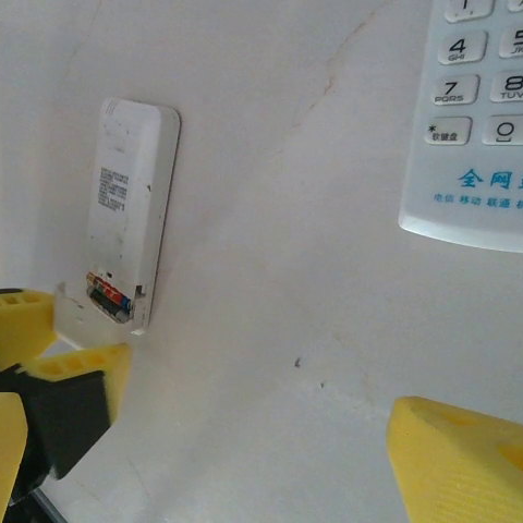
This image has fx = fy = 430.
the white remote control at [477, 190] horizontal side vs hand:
right
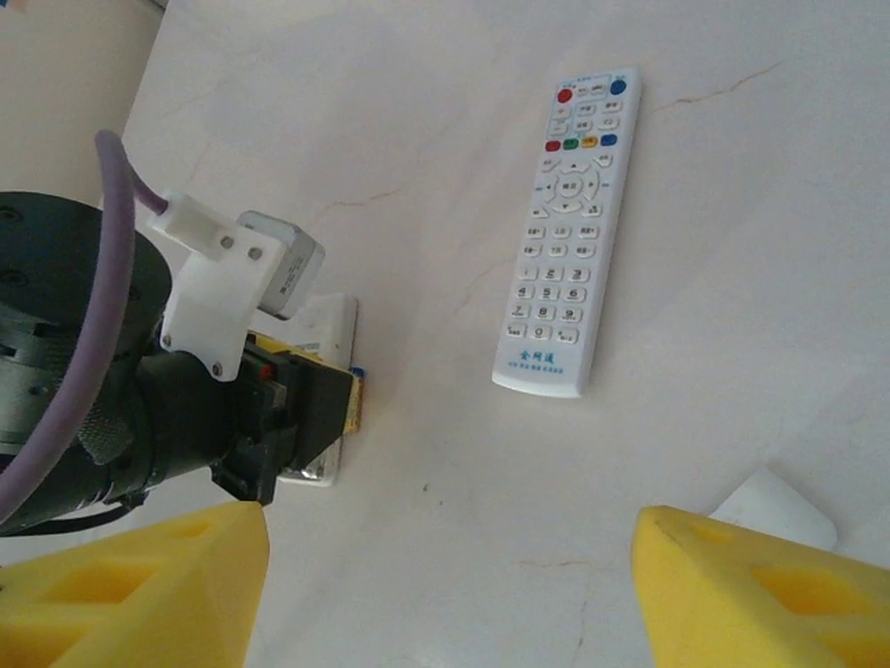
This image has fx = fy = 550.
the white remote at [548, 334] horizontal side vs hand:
right
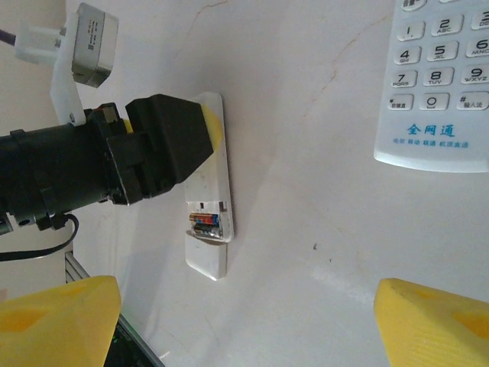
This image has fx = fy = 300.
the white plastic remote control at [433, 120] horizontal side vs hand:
right
